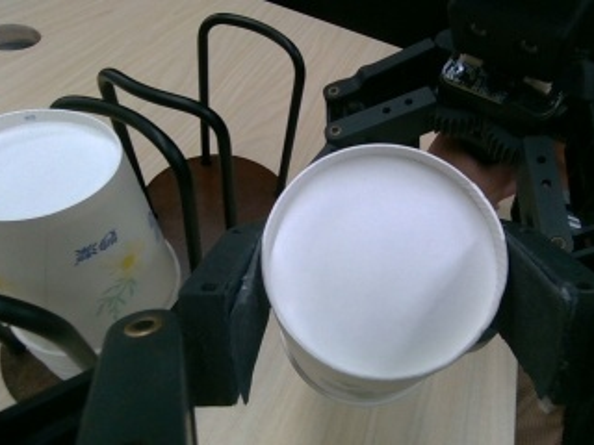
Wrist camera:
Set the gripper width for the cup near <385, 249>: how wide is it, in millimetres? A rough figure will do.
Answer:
51 mm
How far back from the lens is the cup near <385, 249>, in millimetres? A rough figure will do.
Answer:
86 mm
